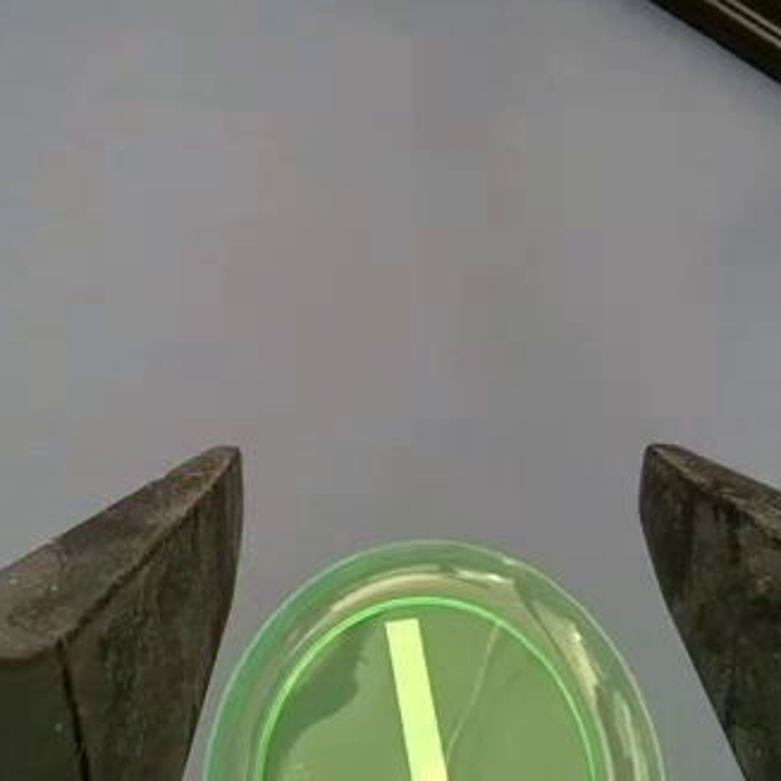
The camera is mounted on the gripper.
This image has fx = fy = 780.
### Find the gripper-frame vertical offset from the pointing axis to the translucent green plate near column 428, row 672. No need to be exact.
5 in down

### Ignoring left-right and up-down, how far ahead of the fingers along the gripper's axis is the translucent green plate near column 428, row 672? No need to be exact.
roughly 5 in

